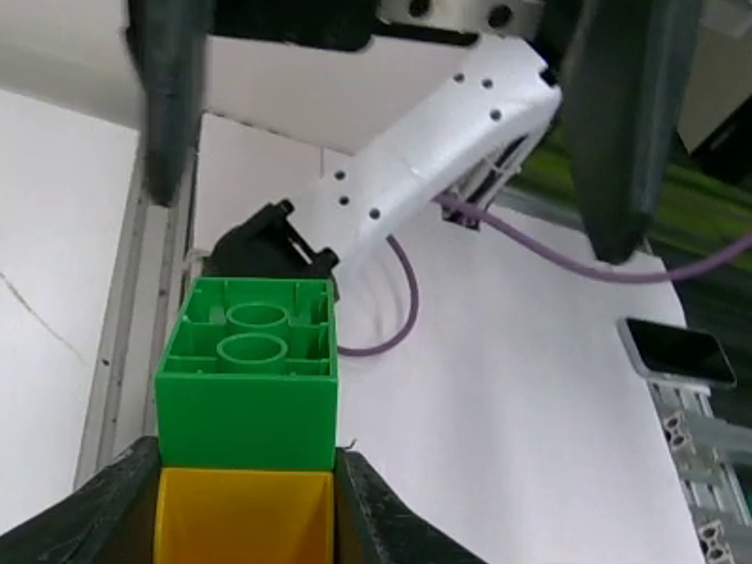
(1) Planning a pinch grasp on the green lego at column 245, row 378: how wide is it?
Solution: About 3.1 centimetres
(2) I'd like the distance from the camera to the green lego at column 245, row 378.
Solution: About 12.6 centimetres
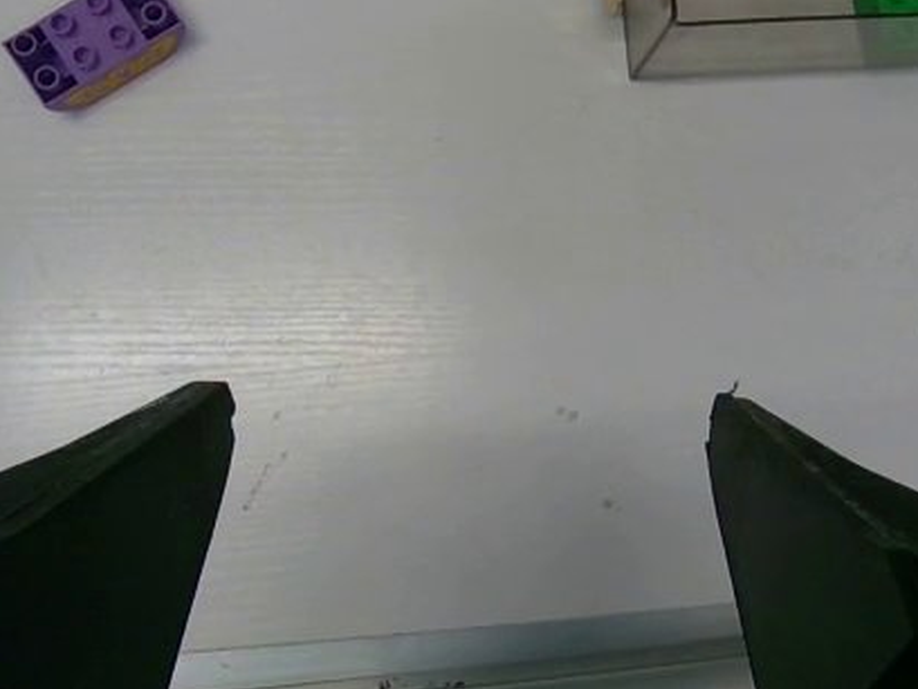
(3) I'd like the distance from the camera to the purple lego.
Solution: About 34.3 centimetres
